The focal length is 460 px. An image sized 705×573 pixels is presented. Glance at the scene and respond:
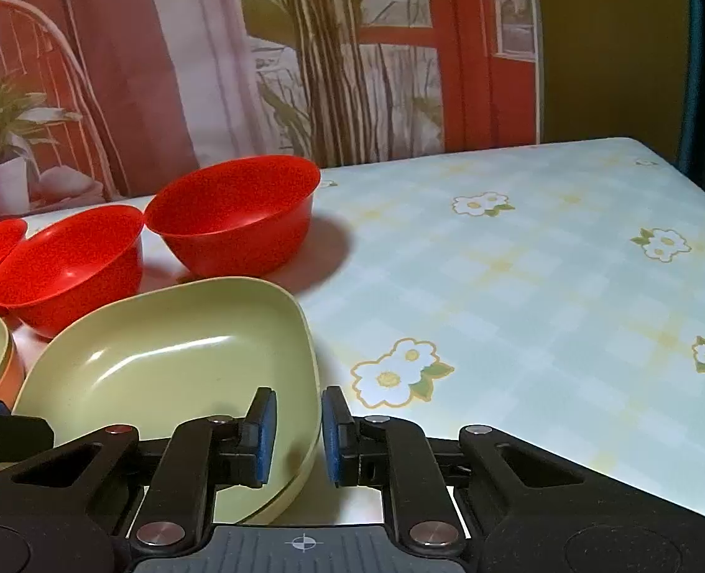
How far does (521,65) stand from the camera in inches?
16.52

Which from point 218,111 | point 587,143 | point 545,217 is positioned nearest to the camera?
point 545,217

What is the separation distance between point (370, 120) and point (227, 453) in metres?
0.44

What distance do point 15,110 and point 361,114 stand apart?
0.45 meters

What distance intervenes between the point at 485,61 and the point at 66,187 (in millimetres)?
546

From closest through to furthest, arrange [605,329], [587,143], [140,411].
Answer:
1. [140,411]
2. [605,329]
3. [587,143]

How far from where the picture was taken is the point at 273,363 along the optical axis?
200mm

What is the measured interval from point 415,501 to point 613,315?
0.20 meters

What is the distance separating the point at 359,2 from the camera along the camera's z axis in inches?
15.59

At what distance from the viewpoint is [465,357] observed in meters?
0.21

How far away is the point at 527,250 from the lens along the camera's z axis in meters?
0.28

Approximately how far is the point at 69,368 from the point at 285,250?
0.468ft

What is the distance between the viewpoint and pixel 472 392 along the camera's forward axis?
19.7 centimetres

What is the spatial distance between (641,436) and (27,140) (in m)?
0.70

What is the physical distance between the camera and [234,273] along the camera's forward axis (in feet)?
0.89

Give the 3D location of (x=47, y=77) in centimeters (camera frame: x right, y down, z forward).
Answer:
(-36.8, -26.3, 44.3)

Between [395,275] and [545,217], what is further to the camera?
[545,217]

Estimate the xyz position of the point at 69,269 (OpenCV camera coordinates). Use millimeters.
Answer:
(-206, -13, 297)

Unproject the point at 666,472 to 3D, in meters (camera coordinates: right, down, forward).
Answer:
(0.129, 0.073, 0.146)

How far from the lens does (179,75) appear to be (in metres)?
0.45

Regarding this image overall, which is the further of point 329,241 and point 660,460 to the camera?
point 329,241

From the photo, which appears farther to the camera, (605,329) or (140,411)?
(605,329)

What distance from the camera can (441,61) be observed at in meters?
0.42
